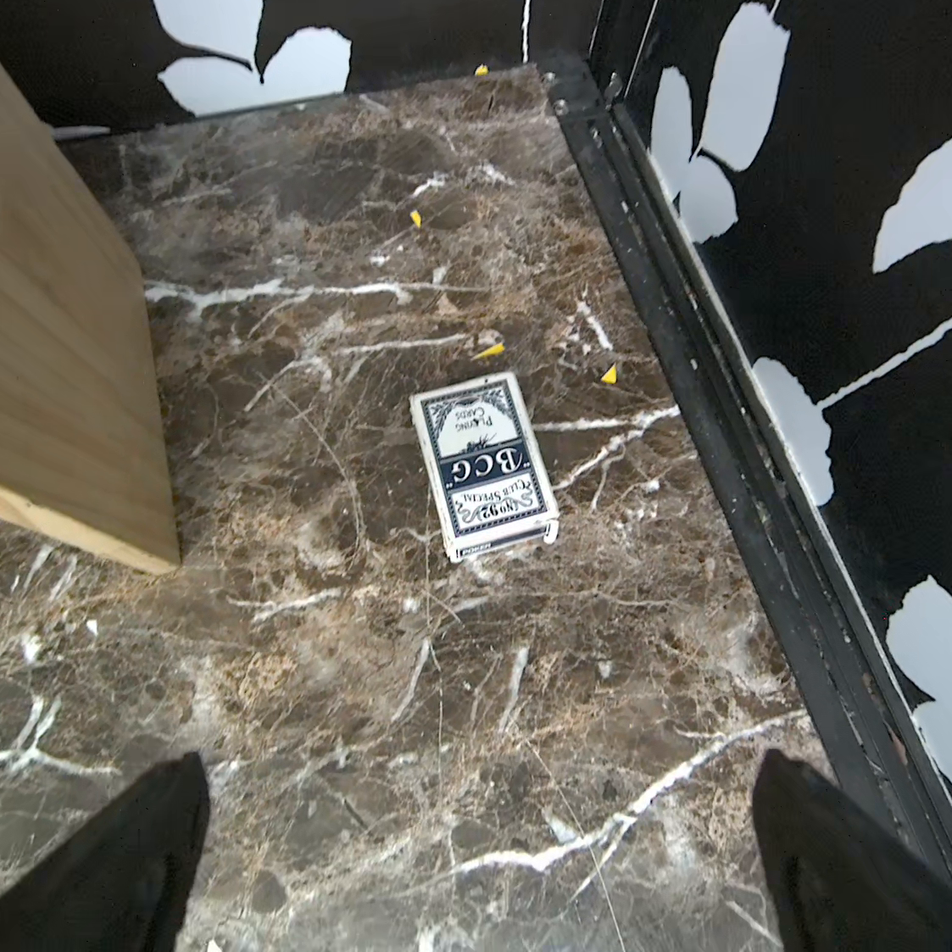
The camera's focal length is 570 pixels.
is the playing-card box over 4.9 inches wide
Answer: No.
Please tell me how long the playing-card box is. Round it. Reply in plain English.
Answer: Roughly 4 inches.
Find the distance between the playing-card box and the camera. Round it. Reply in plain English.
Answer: It's 13 inches away.
